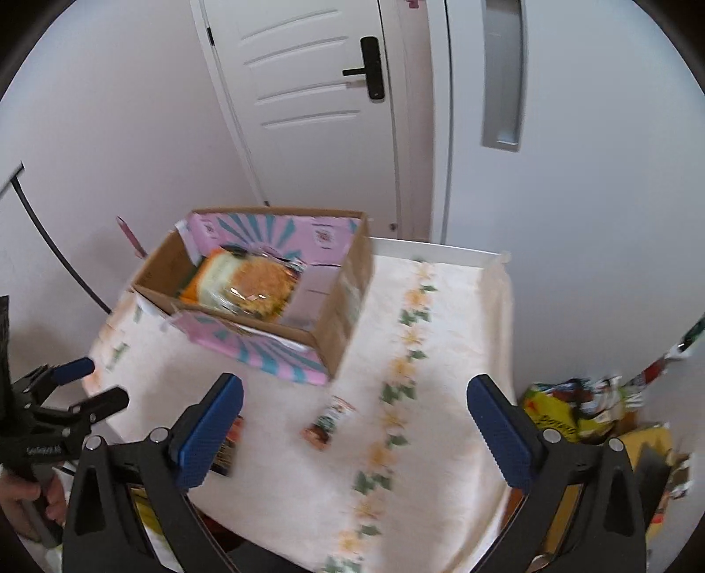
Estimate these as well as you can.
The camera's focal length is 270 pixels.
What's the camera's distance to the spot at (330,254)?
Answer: Close to 35.9 cm.
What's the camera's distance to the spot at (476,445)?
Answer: Close to 22.0 cm.
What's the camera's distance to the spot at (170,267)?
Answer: Close to 36.0 cm.
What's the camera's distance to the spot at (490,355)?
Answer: Close to 26.6 cm.
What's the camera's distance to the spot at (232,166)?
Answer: Close to 116.5 cm.
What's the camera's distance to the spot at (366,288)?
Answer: Close to 34.5 cm.
